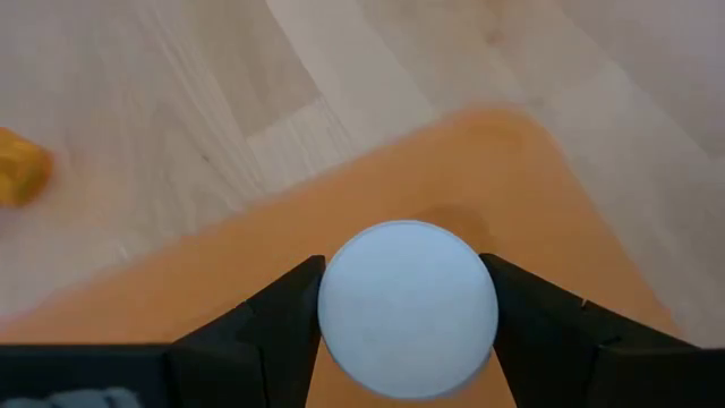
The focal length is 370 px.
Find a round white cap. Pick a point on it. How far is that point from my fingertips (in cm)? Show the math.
Where the fingertips would meet: pixel (400, 266), depth ≈ 10.9 cm
Round white cap: pixel (409, 305), depth ≈ 8.9 cm
Forward = object depth - fingertip depth = 8.9 - 10.9 = -2.0 cm
Right of the fingertips ≈ 0.0 cm
Down from the fingertips ≈ 0.6 cm
Distance = sqrt(forward^2 + right^2 + down^2) = sqrt((-2.0)^2 + 0.0^2 + 0.6^2) = 2.1 cm
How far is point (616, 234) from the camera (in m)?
0.161
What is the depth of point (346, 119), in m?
0.191
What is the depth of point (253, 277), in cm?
17.1
